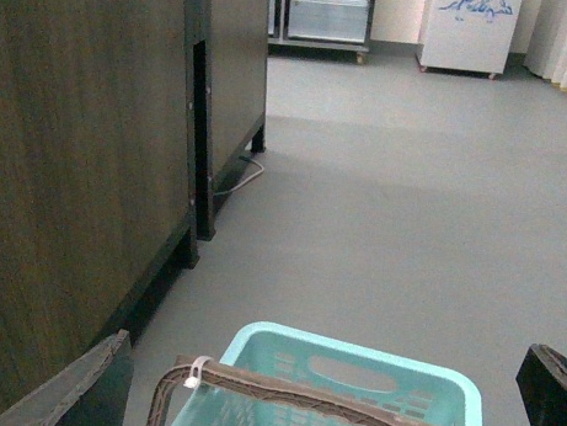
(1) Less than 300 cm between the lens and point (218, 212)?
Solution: Yep
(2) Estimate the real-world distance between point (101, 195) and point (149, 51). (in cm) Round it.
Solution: Approximately 26 cm.
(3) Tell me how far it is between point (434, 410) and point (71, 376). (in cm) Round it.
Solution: Looks like 52 cm.
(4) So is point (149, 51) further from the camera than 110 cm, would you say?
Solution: Nope
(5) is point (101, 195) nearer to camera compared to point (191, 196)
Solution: Yep
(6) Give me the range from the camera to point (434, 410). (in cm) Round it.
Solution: It's about 52 cm away.
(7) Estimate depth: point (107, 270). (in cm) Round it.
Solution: That's 70 cm.
